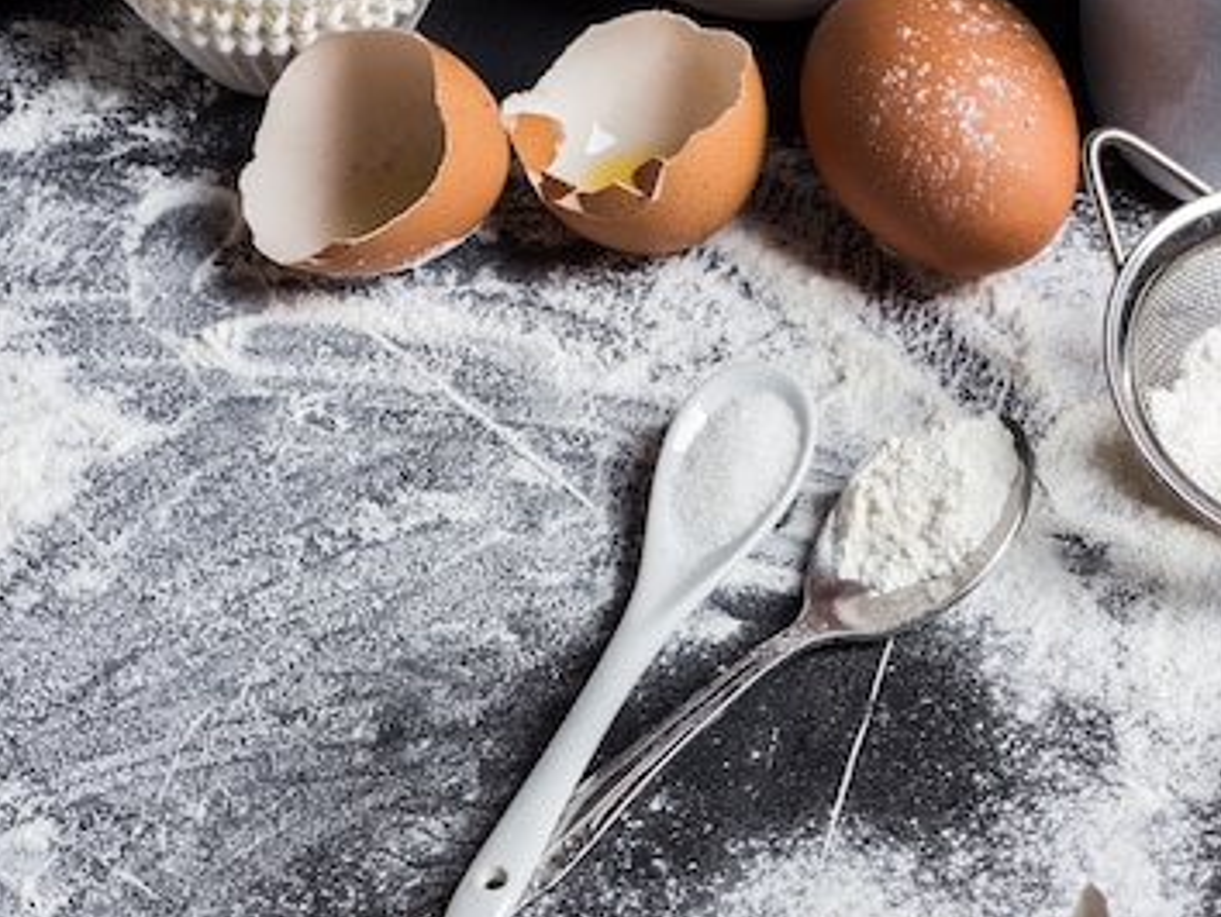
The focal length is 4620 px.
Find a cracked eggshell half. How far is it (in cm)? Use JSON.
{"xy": [374, 156], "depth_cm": 78.6}
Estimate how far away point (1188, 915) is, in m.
0.698
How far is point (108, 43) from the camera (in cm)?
82.4
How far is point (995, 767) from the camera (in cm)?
71.6
